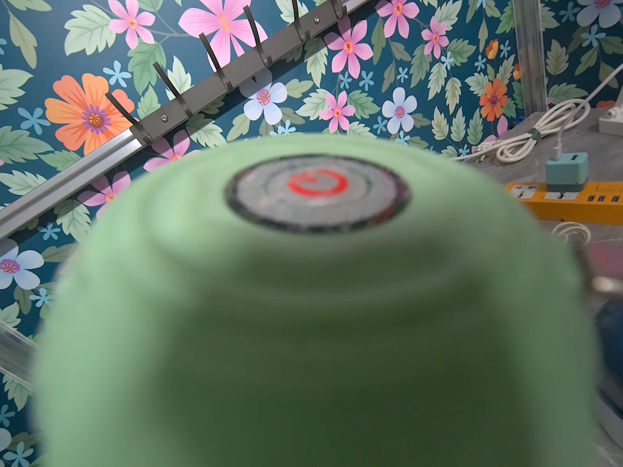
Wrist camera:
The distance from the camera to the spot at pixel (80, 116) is 41.5 centimetres.
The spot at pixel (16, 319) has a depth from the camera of 46.8 centimetres.
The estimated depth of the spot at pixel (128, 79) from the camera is 41.9 centimetres.
